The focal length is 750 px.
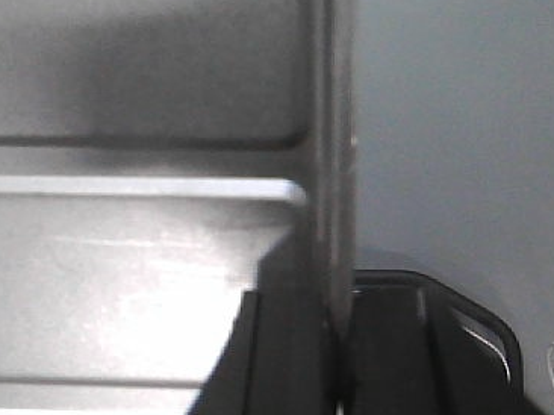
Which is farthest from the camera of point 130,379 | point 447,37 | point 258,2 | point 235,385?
point 447,37

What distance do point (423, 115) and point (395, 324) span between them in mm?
868

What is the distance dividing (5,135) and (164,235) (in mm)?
29

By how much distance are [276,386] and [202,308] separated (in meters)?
0.039

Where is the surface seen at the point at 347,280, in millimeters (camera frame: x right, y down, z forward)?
(11, 11, 118)

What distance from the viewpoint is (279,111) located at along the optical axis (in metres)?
0.113

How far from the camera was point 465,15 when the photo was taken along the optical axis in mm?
894

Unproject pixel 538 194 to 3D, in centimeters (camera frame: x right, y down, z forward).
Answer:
(34.2, -1.6, 96.0)

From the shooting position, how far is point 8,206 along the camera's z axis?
0.403 ft

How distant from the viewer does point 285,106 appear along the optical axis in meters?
0.113

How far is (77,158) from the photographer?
119 mm

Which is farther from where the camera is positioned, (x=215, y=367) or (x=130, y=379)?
(x=130, y=379)

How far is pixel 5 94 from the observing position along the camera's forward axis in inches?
4.65

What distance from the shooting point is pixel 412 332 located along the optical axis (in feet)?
0.327

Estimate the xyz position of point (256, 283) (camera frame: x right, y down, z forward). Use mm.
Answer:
(-3, 13, 126)

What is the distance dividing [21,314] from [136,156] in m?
0.034

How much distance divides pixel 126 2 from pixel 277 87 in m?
0.026

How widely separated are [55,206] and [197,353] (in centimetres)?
3.3

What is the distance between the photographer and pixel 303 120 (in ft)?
0.372

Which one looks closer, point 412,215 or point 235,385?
point 235,385

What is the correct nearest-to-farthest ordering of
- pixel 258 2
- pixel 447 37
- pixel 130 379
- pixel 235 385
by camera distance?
pixel 235 385 < pixel 258 2 < pixel 130 379 < pixel 447 37

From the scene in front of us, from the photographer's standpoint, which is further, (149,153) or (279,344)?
(149,153)

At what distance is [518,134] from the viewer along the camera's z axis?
3.075 ft
